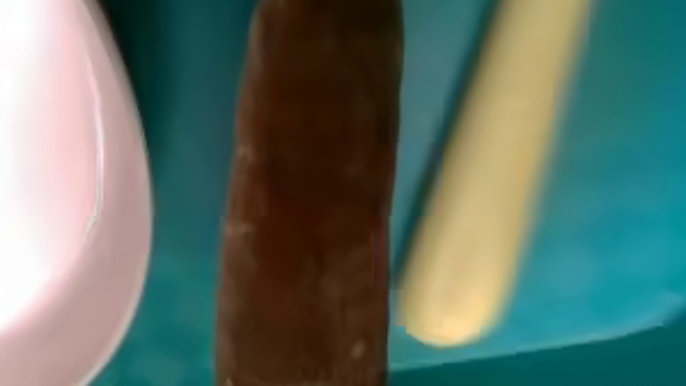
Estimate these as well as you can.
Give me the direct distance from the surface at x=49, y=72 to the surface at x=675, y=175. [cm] 11.4cm
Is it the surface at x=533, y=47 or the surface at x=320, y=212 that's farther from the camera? the surface at x=533, y=47
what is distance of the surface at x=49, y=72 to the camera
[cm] 12.3cm
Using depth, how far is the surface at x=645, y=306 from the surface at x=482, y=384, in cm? 3.9cm
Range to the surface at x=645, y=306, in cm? 16.4cm
